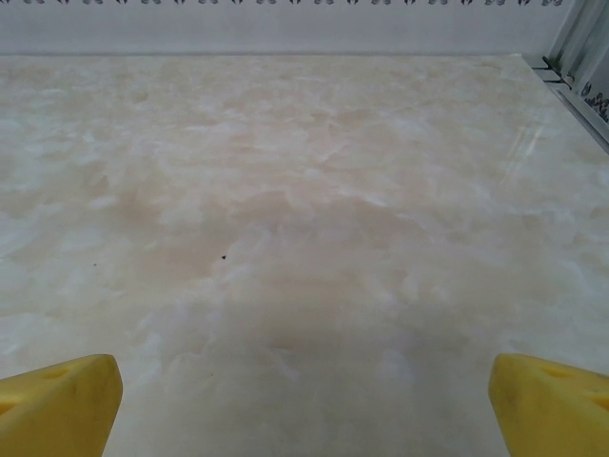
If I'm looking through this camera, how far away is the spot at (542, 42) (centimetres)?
41.8 centimeters.
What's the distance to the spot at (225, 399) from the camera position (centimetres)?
16.2 centimeters.
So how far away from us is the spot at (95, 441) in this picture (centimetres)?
8.4 centimeters.
